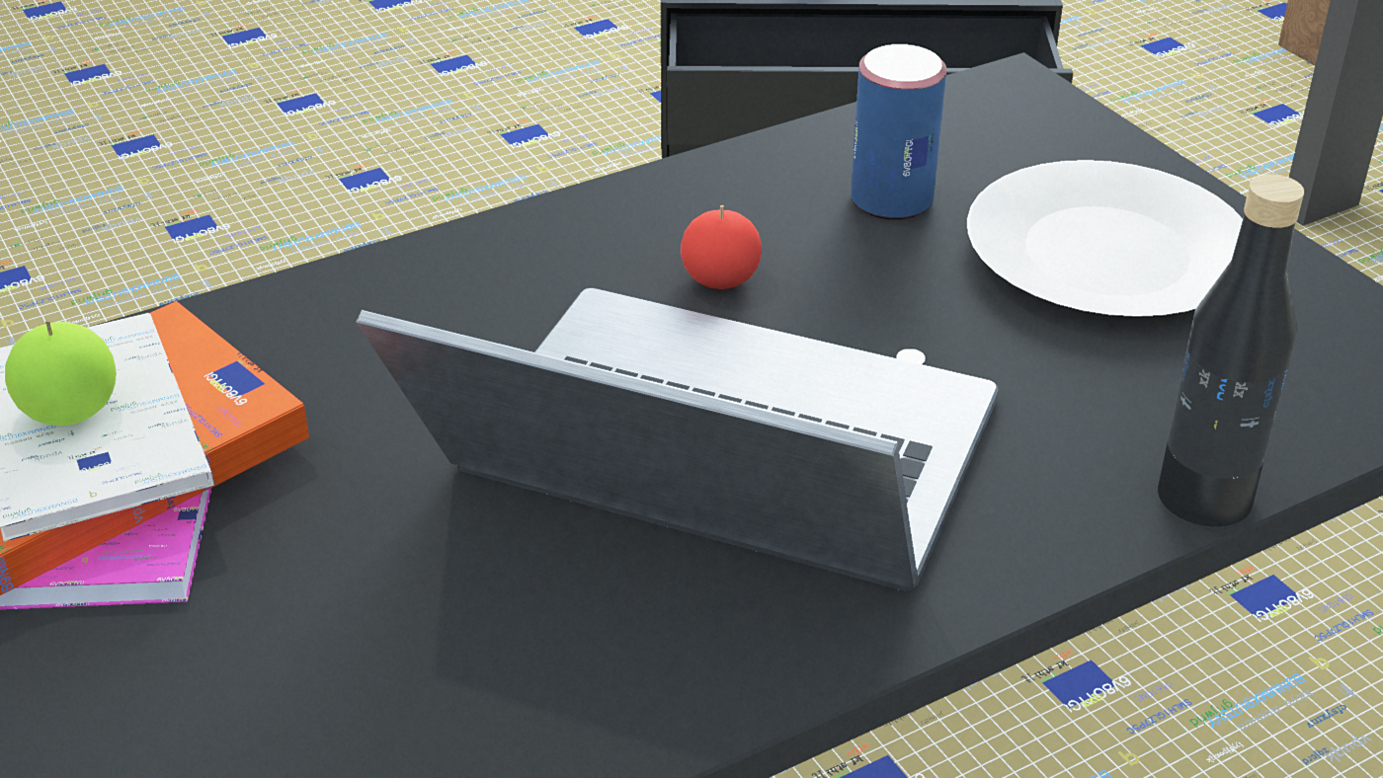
### Check whether the distance from the camera to the can at pixel (897, 131) is below 60cm. Reply YES or NO.
NO.

### From the camera, how far is the coin at pixel (911, 356) (cm)? Use a full sentence.
From the lens, the coin at pixel (911, 356) is about 130cm away.

### Depth of the plate at pixel (1104, 236) from the viewer (cm)? Use a full sentence.
The camera's distance to the plate at pixel (1104, 236) comes out to 142cm.

### Pixel (559, 135) vs the laptop at pixel (701, 438): how much deeper into the scene is the first (cm)? Use a full sentence.
In this image, pixel (559, 135) is behind the laptop at pixel (701, 438) by roughly 239cm.

### Estimate how far from the lens pixel (1012, 677) is. Answer in cm. Use a full sentence.
The camera's distance to pixel (1012, 677) comes out to 233cm.

### Order pixel (609, 6) and pixel (675, 432) by distance to the camera: which is closest? Use a full sentence.
The nearer to the camera, of pixel (609, 6) and pixel (675, 432), is pixel (675, 432).

### Give me the range from the camera to pixel (730, 206). Answer in cm. Use a full sentence.
In this image, the depth of pixel (730, 206) is roughly 146cm.

### What's the camera's distance to pixel (949, 328) (cm)? Use a full sentence.
Looking through the camera, pixel (949, 328) is about 133cm away.

